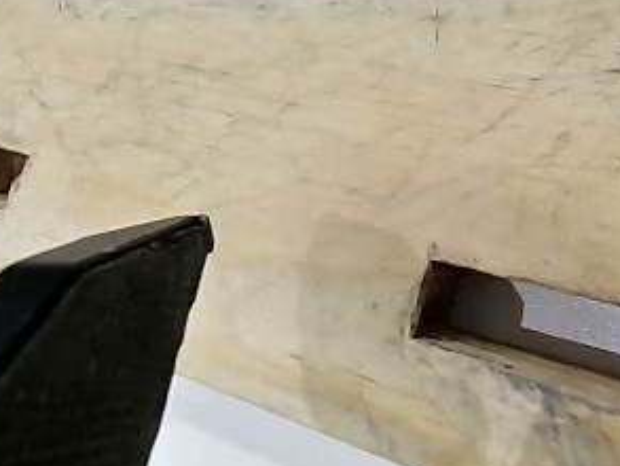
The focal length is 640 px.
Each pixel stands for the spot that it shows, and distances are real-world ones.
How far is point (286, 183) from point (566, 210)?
0.06m

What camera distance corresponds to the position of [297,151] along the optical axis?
130mm

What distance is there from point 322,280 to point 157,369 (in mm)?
37

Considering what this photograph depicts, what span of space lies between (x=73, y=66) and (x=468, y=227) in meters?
0.11

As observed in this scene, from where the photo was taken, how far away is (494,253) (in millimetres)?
105

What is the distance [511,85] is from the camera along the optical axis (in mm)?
111

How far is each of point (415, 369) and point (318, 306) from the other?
2.2cm

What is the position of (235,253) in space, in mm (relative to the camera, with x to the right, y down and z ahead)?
(-14, 4, 131)

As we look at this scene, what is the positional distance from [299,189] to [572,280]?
56 millimetres

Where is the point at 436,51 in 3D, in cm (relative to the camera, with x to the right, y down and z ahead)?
(2.4, -3.5, 12.0)

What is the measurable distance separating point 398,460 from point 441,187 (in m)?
0.05

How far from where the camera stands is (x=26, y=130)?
171mm

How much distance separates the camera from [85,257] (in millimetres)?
78

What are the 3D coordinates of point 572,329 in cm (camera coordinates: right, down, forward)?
(4.2, 1.6, 9.7)

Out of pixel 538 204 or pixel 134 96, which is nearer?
pixel 538 204

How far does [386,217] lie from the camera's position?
0.382 ft

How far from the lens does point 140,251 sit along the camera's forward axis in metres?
0.09

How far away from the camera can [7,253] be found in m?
0.16

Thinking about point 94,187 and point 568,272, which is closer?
point 568,272

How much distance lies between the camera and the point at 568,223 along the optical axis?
0.10 m

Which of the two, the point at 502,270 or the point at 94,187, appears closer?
the point at 502,270
